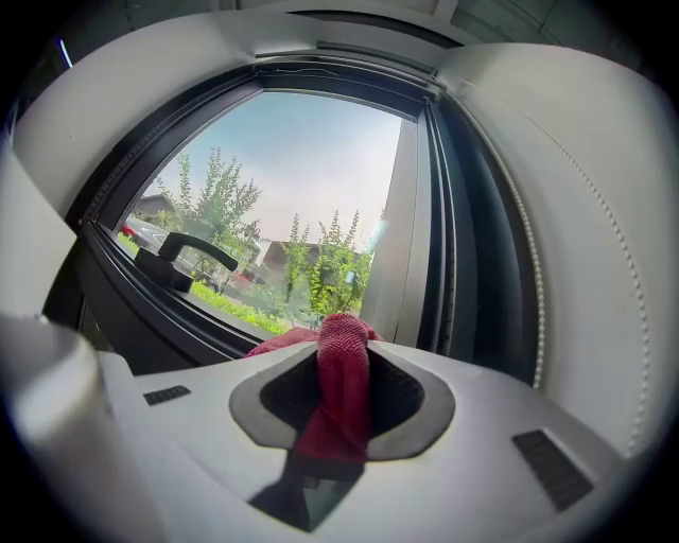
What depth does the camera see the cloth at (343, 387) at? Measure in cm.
7.5 centimeters
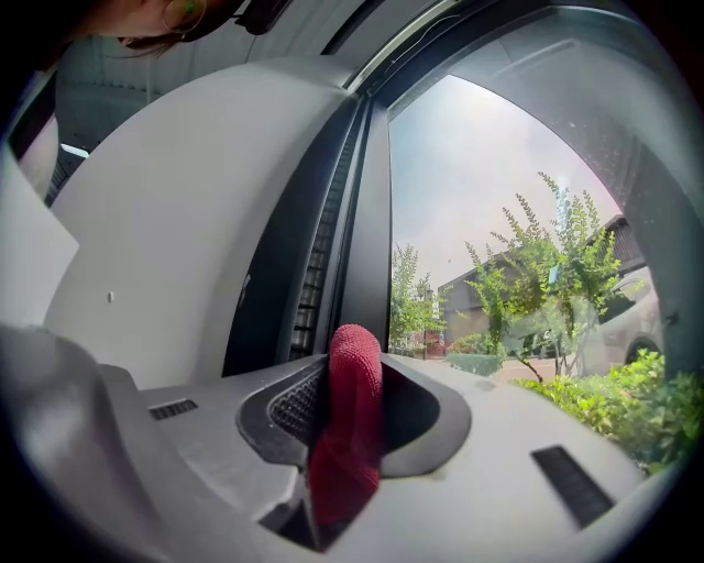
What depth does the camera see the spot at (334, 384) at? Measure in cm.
7.7 centimeters
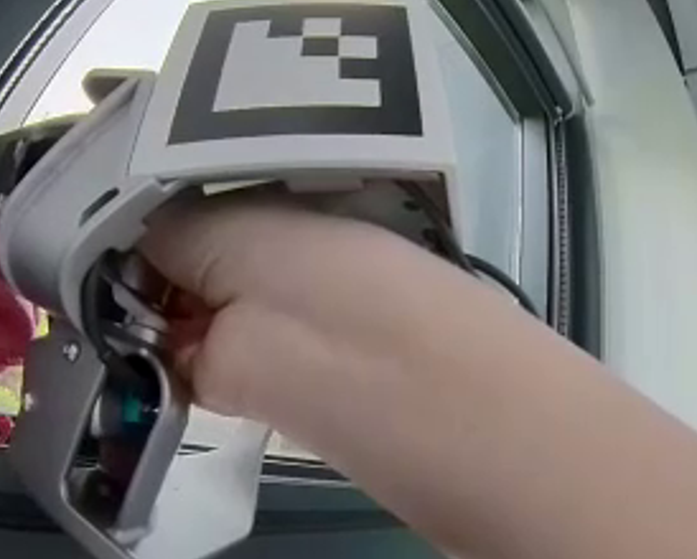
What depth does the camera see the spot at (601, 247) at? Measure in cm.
62.6 centimeters
